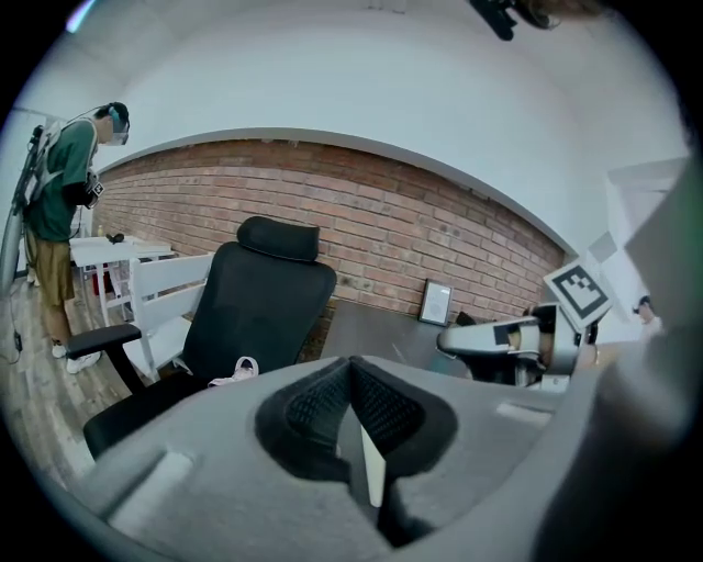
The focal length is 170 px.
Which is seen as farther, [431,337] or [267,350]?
[431,337]

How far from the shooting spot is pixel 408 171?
663 mm

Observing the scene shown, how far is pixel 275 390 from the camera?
0.210ft

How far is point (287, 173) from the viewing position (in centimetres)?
67.4

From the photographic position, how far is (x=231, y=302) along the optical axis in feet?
1.72

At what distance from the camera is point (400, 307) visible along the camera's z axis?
0.77m

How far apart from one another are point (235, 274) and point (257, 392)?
64.1 centimetres

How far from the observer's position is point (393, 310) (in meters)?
0.78

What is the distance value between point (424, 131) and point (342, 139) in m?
0.34

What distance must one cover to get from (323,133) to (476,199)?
0.77 m

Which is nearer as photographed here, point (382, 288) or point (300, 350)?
point (300, 350)

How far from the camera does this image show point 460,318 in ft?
2.43

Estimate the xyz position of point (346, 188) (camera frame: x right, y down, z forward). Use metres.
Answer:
(-0.017, -0.396, 0.685)

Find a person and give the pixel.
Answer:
[66, 186]

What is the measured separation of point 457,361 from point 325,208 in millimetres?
771

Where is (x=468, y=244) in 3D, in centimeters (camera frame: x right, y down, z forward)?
(58.4, -16.4, 71.3)

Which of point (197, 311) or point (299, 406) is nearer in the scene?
point (299, 406)

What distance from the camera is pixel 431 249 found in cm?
72.4
